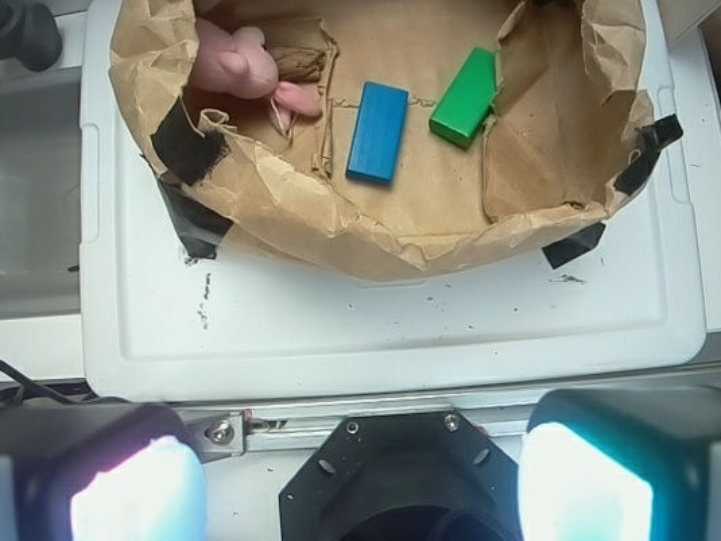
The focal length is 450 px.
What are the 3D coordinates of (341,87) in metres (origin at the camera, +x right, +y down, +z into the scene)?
(-0.013, -0.125, 0.303)

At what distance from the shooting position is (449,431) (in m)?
0.266

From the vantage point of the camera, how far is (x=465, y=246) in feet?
0.530

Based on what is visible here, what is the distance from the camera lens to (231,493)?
0.286 meters

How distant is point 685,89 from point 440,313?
24.1cm

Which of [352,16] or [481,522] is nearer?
[481,522]

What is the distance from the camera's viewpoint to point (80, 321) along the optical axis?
293mm

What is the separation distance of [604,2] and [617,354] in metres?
0.206

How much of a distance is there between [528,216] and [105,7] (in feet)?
1.099

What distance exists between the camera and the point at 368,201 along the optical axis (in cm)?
29.5

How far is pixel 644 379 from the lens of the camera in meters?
0.283

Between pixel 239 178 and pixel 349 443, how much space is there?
0.173 metres

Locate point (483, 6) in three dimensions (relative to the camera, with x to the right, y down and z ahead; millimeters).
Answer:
(86, -185, 306)

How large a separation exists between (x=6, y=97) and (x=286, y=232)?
30.5cm

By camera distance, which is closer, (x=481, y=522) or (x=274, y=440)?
(x=481, y=522)

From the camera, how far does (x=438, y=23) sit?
0.306m

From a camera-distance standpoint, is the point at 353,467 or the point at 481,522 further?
the point at 353,467

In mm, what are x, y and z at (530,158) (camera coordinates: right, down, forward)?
(113, -74, 296)

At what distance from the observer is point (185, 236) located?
0.271 m

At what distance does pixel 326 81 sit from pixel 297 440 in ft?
0.779

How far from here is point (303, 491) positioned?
262mm
